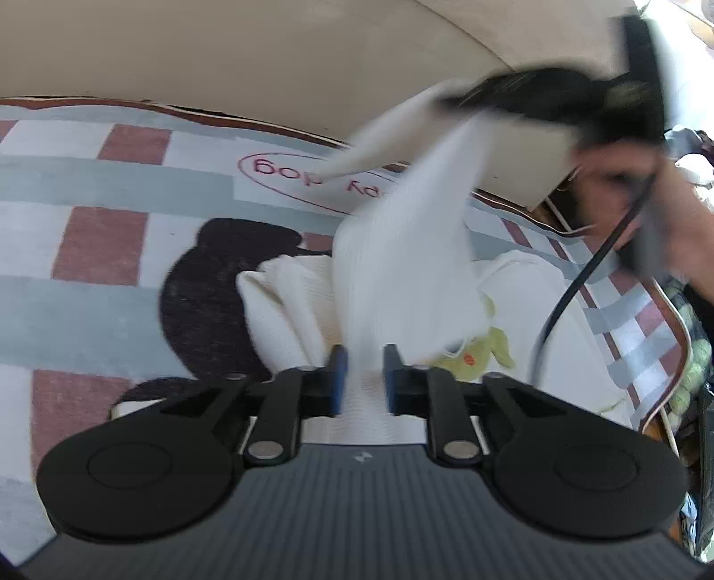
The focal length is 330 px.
The depth of the surface at (392, 10) is 281mm.
The camera sees the surface at (210, 292) at a depth of 221mm.
The surface at (167, 261) sits deeper in the scene than the surface at (591, 73), by 90mm.
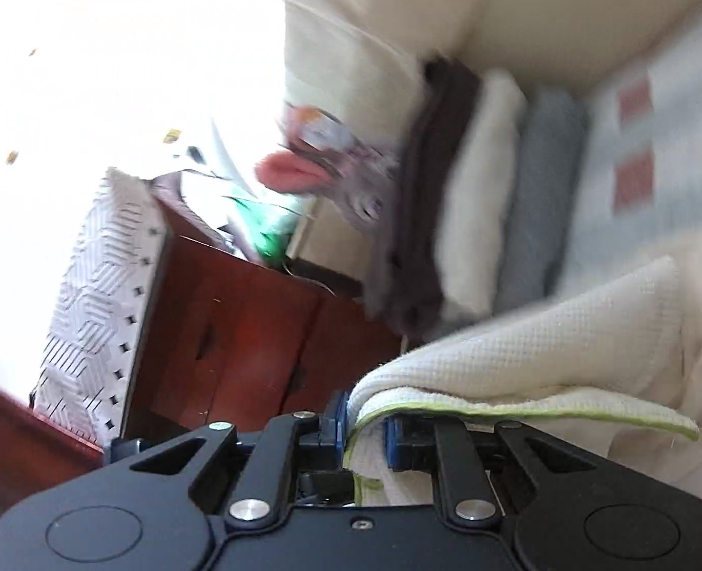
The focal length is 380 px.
The depth of the surface at (118, 293) is 533mm.
The camera sees the surface at (69, 100) at a depth of 990mm.
The surface at (196, 44) sits deeper in the scene than the surface at (671, 200), by 757mm.
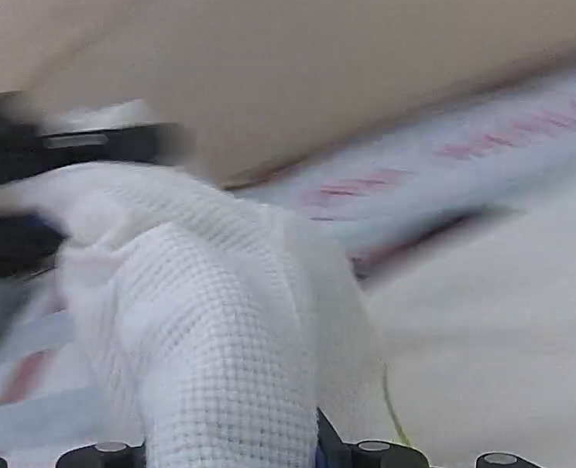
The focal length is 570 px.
The depth of the surface at (194, 106) is 621mm.
The camera sees the surface at (303, 143) at a depth of 631mm.
The surface at (241, 173) sits deeper in the scene than the surface at (522, 76), by 145mm.
